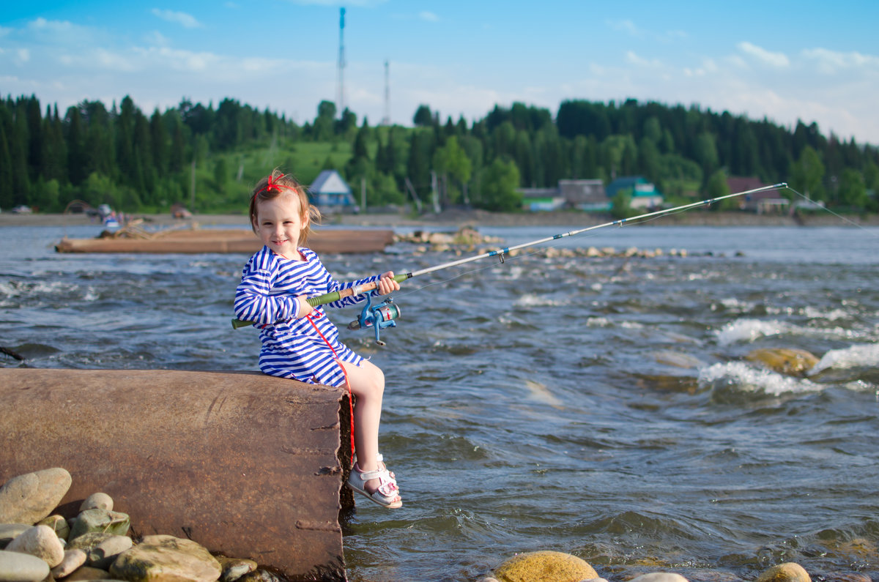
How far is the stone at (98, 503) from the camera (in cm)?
317.4
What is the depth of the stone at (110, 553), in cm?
291.4
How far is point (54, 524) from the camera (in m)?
3.117
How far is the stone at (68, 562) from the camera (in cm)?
281.2
